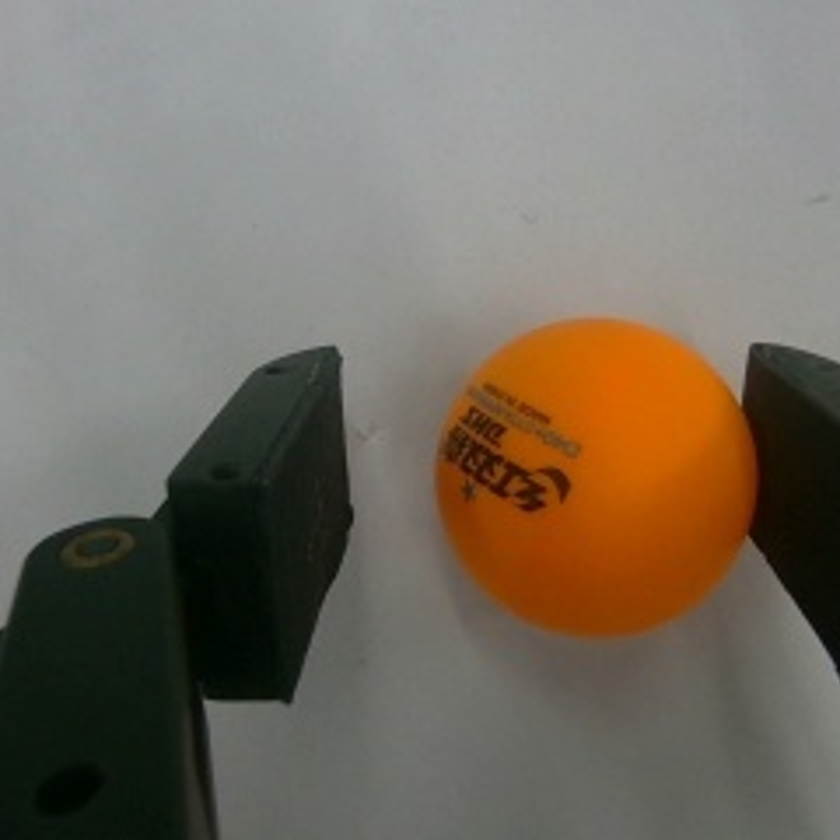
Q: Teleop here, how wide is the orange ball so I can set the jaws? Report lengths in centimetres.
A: ~3.5 centimetres
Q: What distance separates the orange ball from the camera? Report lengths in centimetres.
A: ~7.8 centimetres
